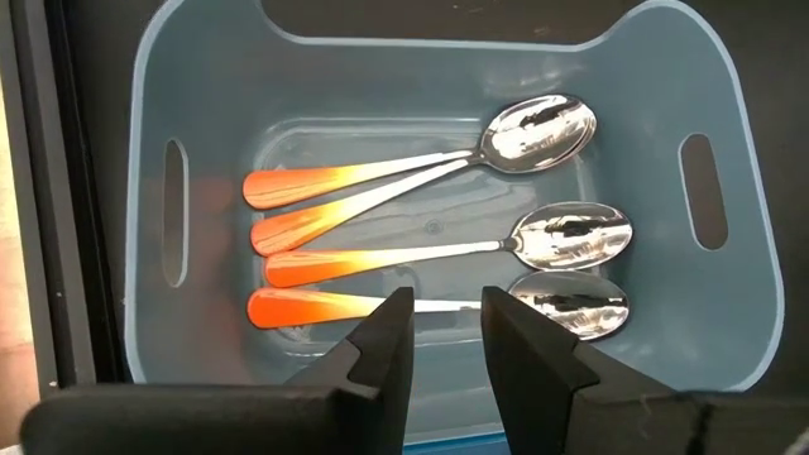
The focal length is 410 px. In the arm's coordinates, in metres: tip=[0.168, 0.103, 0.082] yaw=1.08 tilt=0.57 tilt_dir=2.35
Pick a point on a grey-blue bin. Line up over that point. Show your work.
Grey-blue bin: pixel (268, 99)
Where the gripper would land: (395, 307)
Gap right in the picture ~ -0.060 m
Gap up in the picture ~ 0.088 m
Picture right, in the arm's axes = (cos(yaw), sin(yaw)) = (cos(1.08), sin(1.08)) = (0.471, 0.882)
Picture up, in the arm's axes = (-sin(yaw), cos(yaw)) = (-0.882, 0.471)
Move = gap right * picture right + gap up * picture up = -0.060 * (0.471, 0.882) + 0.088 * (-0.882, 0.471) = (-0.106, -0.011) m
New position = tip + move = (0.168, 0.103) + (-0.106, -0.011) = (0.062, 0.092) m
Distance to move = sqrt((-0.106)**2 + (-0.011)**2) = 0.107 m
Lined up before moving (within 0.02 m)? 0.107 >= 0.02, so no
